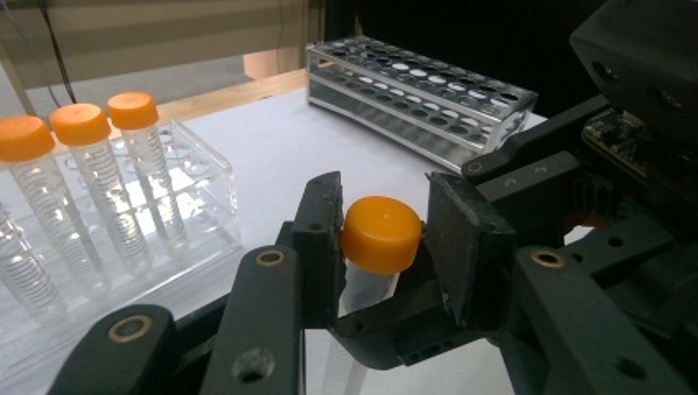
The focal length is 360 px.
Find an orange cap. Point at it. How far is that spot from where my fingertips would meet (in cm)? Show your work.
Where the fingertips would meet: at (380, 203), depth ~ 11.2 cm
Orange cap: at (381, 234), depth ~ 9.2 cm
Forward = object depth - fingertip depth = 9.2 - 11.2 = -2.0 cm
Right of the fingertips ~ -0.2 cm
Down from the fingertips ~ 0.7 cm
Distance = sqrt(forward**2 + right**2 + down**2) = sqrt((-2.0)**2 + (-0.2)**2 + 0.7**2) = 2.1 cm
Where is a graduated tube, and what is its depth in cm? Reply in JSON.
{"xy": [78, 119], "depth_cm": 15.7}
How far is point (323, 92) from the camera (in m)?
0.450
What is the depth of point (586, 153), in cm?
11.6
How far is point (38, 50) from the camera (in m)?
1.132
